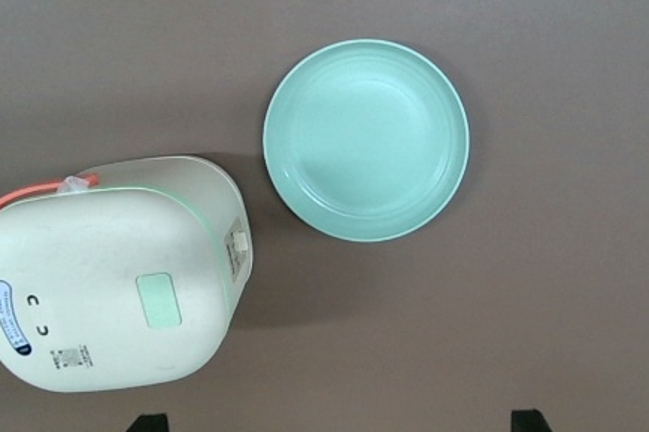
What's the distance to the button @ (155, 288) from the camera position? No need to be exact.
about 43 cm
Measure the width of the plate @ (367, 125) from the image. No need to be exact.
about 20 cm
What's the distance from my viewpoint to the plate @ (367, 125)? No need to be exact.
about 57 cm
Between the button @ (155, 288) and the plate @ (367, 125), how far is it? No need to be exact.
about 25 cm
